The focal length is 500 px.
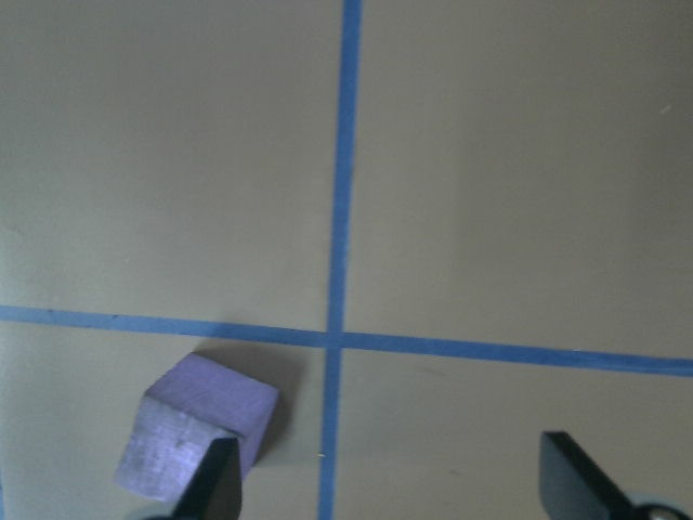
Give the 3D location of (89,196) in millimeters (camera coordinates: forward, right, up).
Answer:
(315, -165, 40)

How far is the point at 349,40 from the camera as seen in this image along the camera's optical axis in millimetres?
276

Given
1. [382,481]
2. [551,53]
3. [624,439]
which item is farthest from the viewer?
[382,481]

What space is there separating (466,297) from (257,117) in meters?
0.159

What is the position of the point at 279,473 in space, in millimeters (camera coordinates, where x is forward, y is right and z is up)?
(325, -46, -139)

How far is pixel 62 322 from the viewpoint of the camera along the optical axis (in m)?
0.337

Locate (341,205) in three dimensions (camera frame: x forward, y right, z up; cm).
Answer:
(29.0, -0.5, 3.1)

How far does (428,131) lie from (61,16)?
23.1 cm

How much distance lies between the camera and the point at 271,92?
28.6 centimetres

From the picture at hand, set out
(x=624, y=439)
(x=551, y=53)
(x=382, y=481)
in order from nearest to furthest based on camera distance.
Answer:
(x=551, y=53) → (x=624, y=439) → (x=382, y=481)

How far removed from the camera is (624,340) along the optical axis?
0.912 feet

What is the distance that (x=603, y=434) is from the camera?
288mm

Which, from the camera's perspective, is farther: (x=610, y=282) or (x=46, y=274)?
(x=46, y=274)

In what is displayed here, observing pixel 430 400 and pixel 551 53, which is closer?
pixel 551 53

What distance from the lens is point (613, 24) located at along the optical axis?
25.3 centimetres

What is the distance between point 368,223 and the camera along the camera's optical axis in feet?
0.950

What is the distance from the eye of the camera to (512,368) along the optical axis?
290 mm

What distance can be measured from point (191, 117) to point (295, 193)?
0.076m

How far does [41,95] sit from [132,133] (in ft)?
0.213

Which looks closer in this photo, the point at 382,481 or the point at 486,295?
the point at 486,295

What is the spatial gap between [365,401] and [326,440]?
0.123 feet

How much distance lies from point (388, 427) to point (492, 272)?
114mm

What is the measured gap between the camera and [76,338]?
13.25 inches
